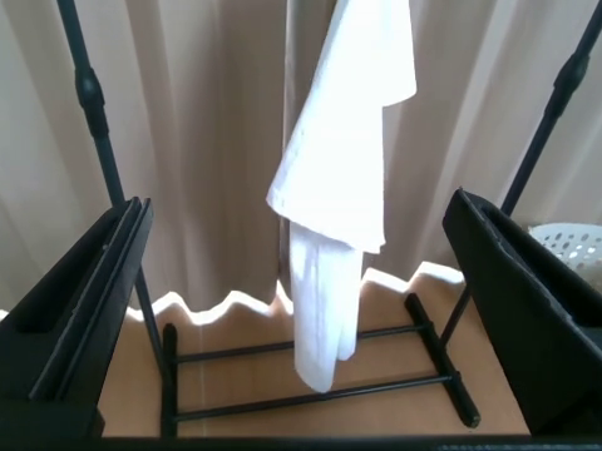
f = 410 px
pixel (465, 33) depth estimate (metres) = 0.860
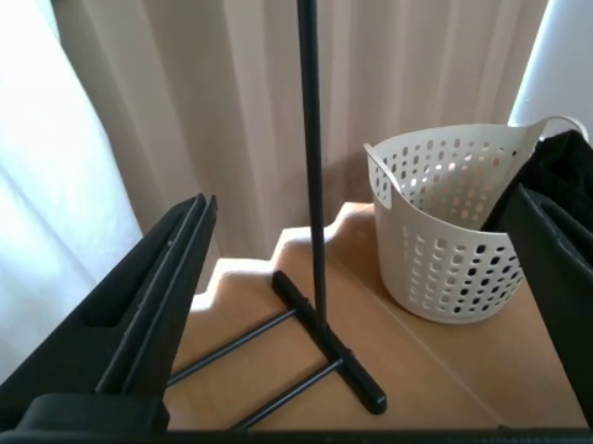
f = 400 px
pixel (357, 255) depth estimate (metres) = 1.092
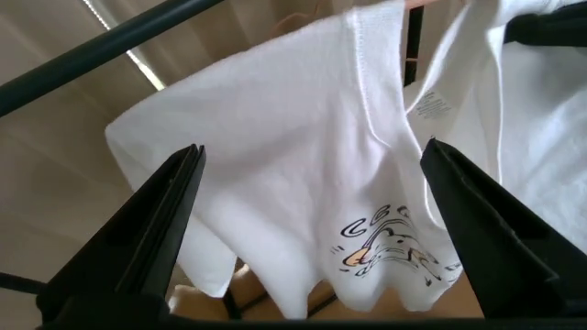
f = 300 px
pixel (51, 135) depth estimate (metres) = 0.568
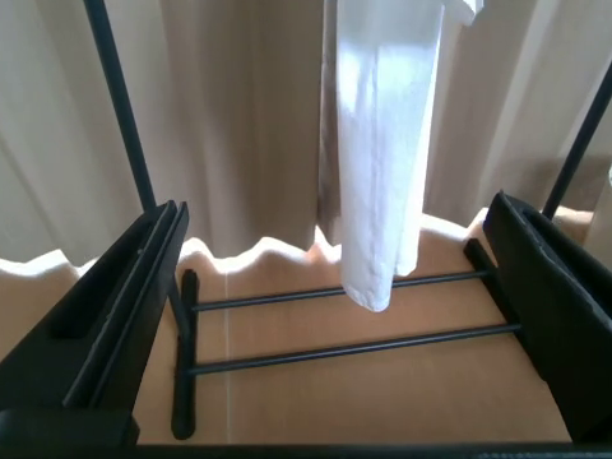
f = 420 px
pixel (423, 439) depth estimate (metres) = 0.764
